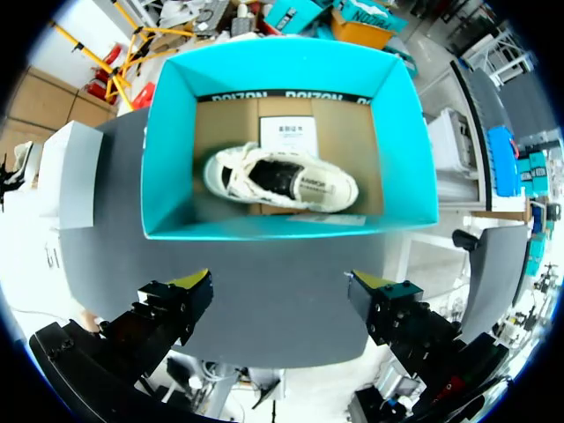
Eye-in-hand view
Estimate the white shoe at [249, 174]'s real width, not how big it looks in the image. About 7.9 cm.
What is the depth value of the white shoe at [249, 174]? About 28.2 cm.
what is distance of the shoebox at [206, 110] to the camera About 33.5 cm.
